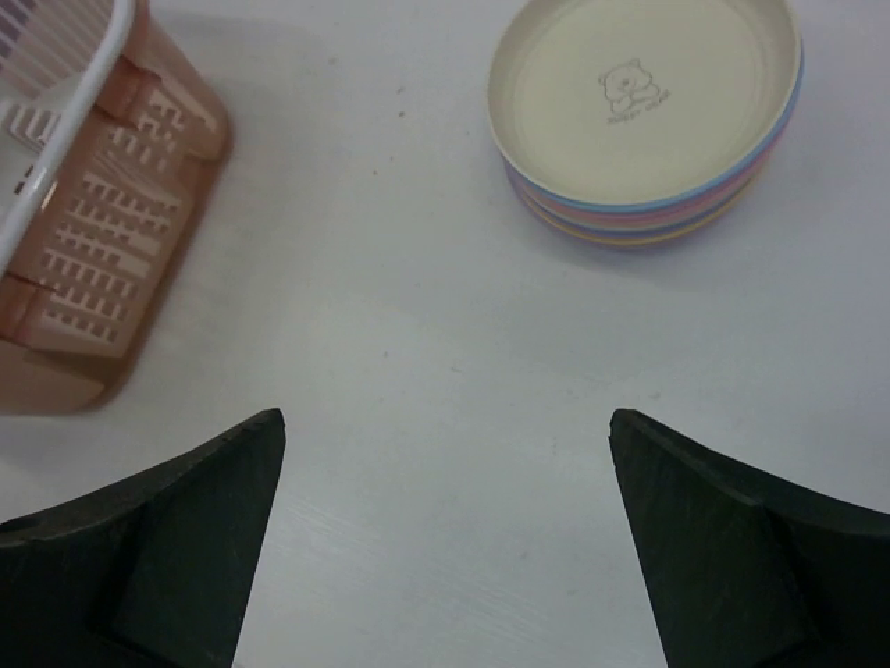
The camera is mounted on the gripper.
Q: Before I do anything, I need to know how wide the small bear drawing @ <629, 84> is.
A: 0.033 meters, roughly.
Q: Distance of the dish rack @ <116, 135> from the lens?
A: 0.409 meters, roughly.
Q: what depth is the small bear drawing @ <629, 84> at
A: Close to 0.388 meters.
